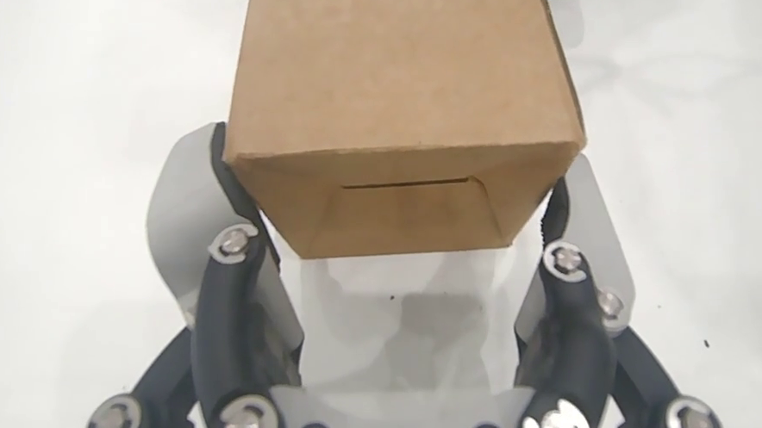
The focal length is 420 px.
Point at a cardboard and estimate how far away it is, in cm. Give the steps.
Position in the image: (407, 108)
Endpoints: (235, 82), (570, 79)
Size in pixels = √((570 - 235)² + (82 - 79)²) = 335 px
True size ≈ 7.8 cm
Distance = focal length × true size / size in pixels = 420 × 7.8 / 335 = 9.8 cm
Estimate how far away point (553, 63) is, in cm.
9.9
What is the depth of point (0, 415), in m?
0.126
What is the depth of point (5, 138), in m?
0.180
